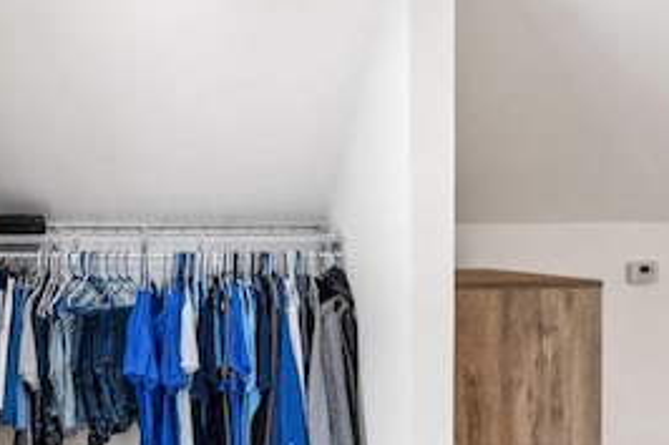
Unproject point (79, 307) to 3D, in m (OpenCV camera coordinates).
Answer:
(-1.04, 0.35, 2.67)

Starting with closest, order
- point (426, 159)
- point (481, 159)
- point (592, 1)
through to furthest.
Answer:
point (426, 159) < point (592, 1) < point (481, 159)

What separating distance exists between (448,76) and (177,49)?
3.13 feet

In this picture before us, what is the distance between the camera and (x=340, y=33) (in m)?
2.59

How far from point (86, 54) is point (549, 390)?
1.95 meters

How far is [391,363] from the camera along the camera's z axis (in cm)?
234

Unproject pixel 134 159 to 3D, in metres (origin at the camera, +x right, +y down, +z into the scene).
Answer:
(-0.85, -0.26, 2.83)

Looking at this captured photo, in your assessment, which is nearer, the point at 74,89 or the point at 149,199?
the point at 74,89

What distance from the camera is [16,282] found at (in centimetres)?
267

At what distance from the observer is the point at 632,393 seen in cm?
360

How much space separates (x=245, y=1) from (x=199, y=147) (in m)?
0.65

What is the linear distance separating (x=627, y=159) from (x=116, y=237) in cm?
219

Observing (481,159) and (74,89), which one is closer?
(74,89)

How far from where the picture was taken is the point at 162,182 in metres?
2.95

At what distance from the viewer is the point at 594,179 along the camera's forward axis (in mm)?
3343

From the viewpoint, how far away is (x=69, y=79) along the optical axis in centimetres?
252

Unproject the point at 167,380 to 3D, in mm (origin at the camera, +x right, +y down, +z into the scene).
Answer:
(-658, 621, 2610)

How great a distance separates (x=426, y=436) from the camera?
2145 millimetres

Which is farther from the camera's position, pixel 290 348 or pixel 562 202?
pixel 562 202

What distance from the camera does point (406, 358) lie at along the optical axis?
7.21 ft

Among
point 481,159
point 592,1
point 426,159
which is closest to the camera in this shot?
point 426,159

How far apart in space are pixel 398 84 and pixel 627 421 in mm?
2178

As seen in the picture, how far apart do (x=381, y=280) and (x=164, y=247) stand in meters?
1.09
